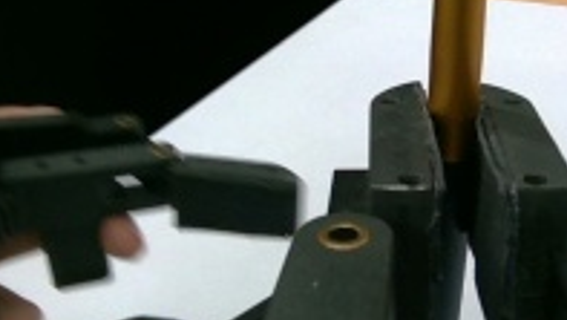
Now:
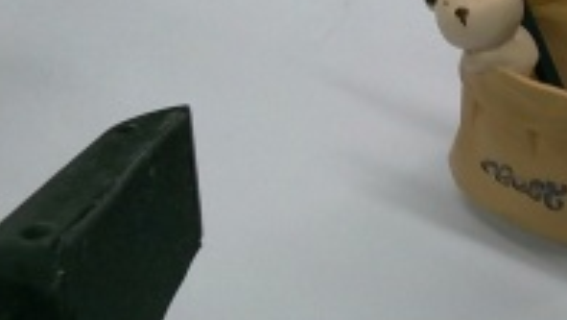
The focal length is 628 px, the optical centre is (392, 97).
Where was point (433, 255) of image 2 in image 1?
out of view
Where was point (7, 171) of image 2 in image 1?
hidden
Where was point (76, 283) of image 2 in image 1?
on the gripper
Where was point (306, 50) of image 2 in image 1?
out of view
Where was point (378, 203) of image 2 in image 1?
out of view
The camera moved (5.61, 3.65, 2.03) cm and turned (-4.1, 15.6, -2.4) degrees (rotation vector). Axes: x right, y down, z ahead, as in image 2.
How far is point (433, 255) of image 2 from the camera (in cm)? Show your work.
Same point in image 1: out of view, so can't triangulate
Depth ≈ 24.0 cm
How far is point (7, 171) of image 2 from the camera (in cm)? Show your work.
Same point in image 1: hidden, so can't triangulate
Depth ≈ 31.4 cm
